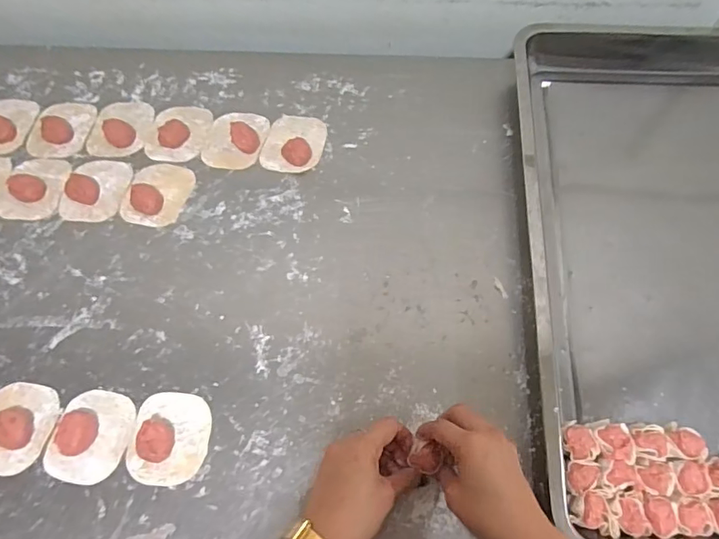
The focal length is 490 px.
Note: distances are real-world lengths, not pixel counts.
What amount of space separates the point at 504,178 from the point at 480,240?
90 millimetres

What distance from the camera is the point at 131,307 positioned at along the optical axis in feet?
1.787

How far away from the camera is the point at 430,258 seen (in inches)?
21.10

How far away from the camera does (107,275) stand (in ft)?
1.836

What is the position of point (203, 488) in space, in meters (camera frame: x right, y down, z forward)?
(-0.143, 0.203, 0.465)

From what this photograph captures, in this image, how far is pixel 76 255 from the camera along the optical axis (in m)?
0.575

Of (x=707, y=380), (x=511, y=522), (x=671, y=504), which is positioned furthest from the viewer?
(x=707, y=380)

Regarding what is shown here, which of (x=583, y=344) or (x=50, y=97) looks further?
(x=50, y=97)

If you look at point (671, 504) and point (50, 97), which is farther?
point (50, 97)

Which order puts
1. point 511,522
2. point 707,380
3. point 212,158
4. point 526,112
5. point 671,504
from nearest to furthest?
point 511,522, point 671,504, point 707,380, point 526,112, point 212,158

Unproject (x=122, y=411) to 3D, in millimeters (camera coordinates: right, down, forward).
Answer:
(-230, 139, 499)

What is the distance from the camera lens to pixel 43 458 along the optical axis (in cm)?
48.7

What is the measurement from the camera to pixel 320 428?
47.7cm

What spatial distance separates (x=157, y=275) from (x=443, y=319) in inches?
12.42

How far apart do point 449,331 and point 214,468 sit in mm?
263

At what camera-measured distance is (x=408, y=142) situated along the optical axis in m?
0.598

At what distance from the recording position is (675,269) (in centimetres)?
53.0

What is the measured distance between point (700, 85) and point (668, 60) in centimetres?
6.2

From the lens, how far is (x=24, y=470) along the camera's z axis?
19.15 inches

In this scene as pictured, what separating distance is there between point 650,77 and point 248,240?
0.593 meters

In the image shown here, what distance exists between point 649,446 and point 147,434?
17.84 inches

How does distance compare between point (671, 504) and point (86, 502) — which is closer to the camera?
point (671, 504)

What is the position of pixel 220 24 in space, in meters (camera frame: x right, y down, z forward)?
(-0.182, -0.325, 0.663)
